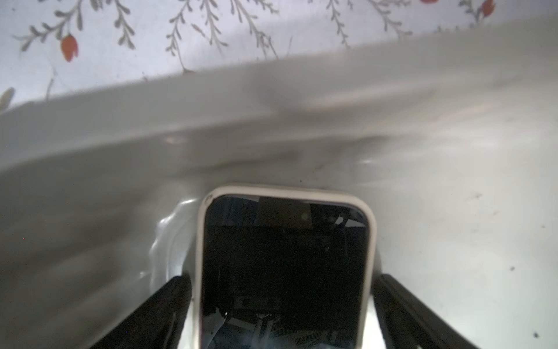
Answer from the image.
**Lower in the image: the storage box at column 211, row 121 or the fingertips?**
the fingertips

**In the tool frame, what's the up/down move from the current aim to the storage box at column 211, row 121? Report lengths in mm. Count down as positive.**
-67

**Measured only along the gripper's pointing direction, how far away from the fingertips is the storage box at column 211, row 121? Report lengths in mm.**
30

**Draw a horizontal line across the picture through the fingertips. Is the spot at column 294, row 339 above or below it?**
below

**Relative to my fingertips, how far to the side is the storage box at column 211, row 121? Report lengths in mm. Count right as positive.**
-31

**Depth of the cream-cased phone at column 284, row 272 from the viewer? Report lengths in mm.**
89

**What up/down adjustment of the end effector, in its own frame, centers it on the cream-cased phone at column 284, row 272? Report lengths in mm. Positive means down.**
-11

